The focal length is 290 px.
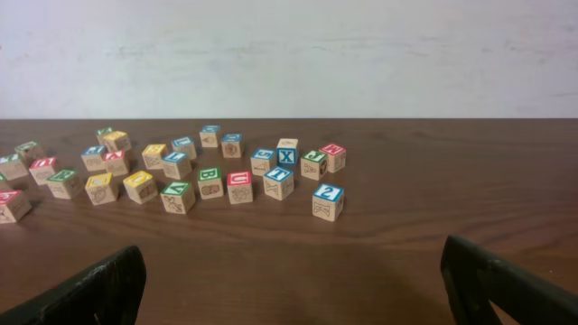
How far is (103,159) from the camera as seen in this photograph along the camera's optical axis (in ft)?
1.46

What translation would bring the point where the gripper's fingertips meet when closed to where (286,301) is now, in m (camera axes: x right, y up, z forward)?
(0.001, -0.092, 0.170)

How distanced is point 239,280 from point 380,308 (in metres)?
0.13

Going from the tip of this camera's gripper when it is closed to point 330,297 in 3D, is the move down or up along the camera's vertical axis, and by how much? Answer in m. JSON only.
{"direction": "down", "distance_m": 0.089}

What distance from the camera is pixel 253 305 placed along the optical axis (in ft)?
0.86

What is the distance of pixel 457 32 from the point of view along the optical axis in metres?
0.50

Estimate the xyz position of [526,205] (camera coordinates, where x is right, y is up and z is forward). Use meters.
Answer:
(0.296, -0.054, 0.357)

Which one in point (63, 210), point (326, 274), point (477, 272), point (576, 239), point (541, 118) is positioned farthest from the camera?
point (541, 118)

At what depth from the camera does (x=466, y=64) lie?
0.53 m

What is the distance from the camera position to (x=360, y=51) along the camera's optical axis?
1.767 ft

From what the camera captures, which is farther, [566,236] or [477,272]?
[566,236]

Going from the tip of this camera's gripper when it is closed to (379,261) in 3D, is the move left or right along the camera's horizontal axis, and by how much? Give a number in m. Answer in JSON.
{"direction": "right", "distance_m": 0.095}

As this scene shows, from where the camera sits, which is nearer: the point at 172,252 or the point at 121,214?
the point at 172,252

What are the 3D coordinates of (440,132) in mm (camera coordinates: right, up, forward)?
(283, 53, 535)

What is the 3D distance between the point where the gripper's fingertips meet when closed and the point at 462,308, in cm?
5.3

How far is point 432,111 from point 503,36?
0.538 feet

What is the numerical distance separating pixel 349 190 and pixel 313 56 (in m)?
0.28

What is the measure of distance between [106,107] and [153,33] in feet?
0.72

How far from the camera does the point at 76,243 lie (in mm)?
338

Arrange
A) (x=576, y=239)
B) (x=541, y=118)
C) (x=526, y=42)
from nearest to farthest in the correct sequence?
(x=576, y=239), (x=526, y=42), (x=541, y=118)

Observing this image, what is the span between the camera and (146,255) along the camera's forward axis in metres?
0.32

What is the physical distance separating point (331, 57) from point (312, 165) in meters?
0.25

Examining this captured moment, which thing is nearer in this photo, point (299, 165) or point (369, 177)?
point (369, 177)

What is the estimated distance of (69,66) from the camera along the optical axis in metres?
0.62

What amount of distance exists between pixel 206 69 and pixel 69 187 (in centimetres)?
32.0

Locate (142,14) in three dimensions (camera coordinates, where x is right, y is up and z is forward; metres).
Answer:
(-0.273, 0.278, 0.551)

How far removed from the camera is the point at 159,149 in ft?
1.53
